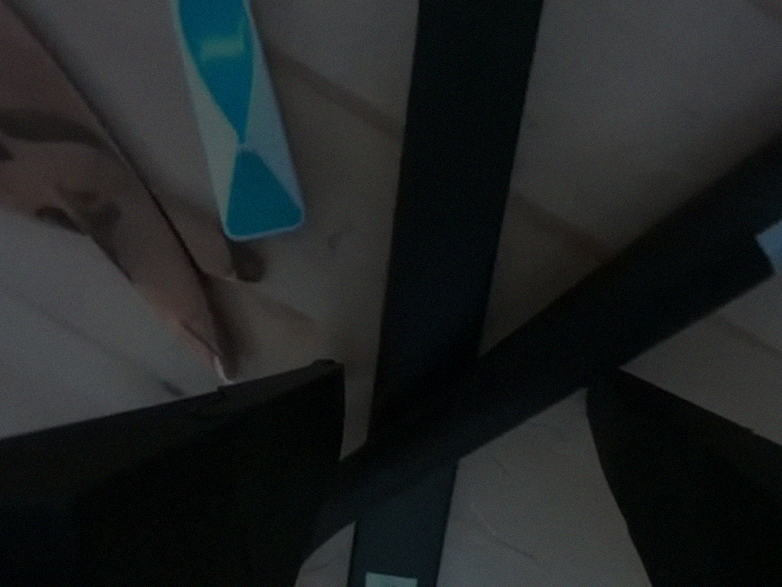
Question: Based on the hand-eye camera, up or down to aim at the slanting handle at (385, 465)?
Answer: down

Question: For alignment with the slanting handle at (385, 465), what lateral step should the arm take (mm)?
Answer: left by 18 millimetres

